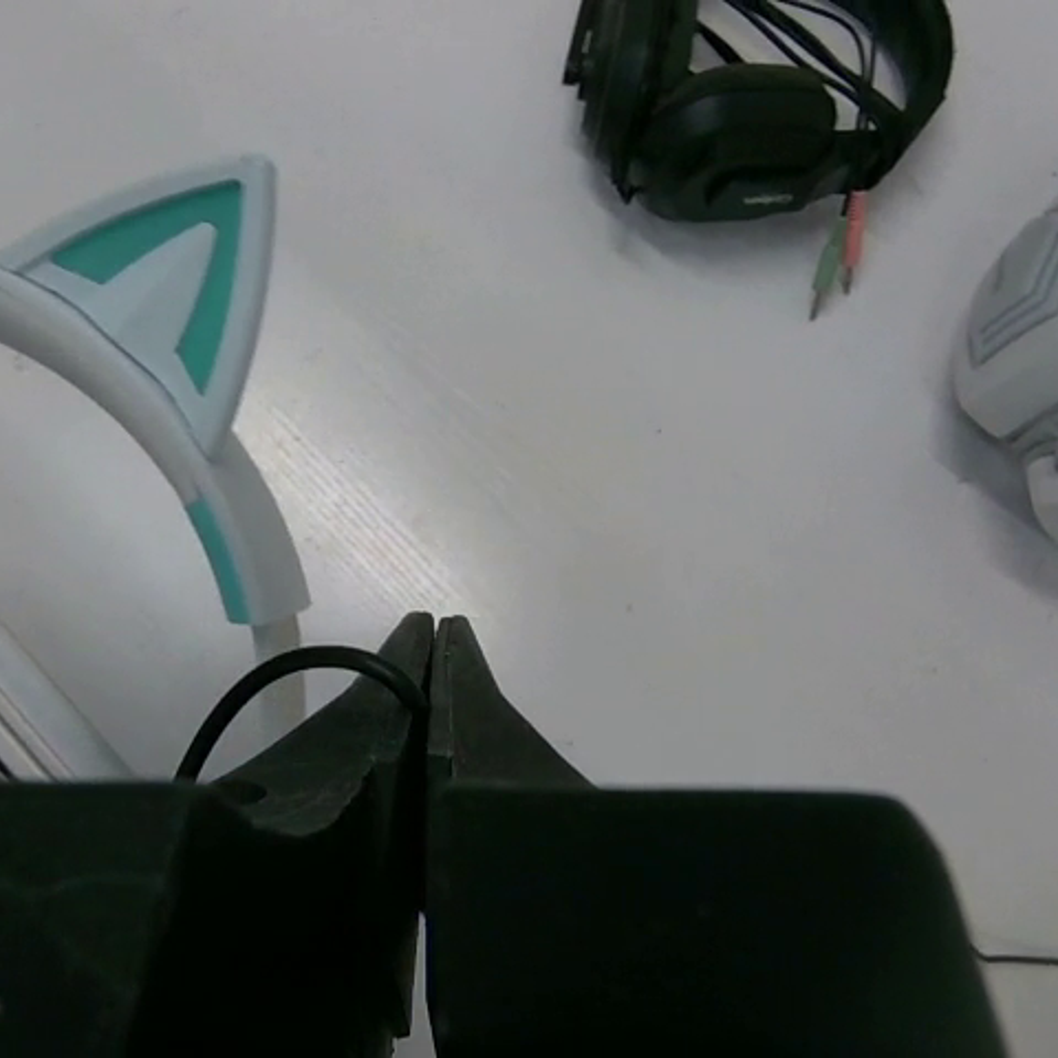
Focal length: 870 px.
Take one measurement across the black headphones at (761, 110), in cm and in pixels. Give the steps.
Actual size ≈ 16.0 cm
Endpoints: (585, 110), (935, 110)
Size in pixels = 935 − 585 = 350 px
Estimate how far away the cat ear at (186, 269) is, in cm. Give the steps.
Actual size ≈ 4.0 cm
Endpoints: (119, 344), (274, 173)
Size in pixels = √((274 − 119)² + (344 − 173)²) = 231 px
Depth = focal length × actual size ÷ size in pixels = 870 × 4.0 ÷ 231 = 15.1 cm
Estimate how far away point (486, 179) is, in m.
0.425
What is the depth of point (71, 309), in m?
0.151
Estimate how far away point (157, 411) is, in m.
0.150
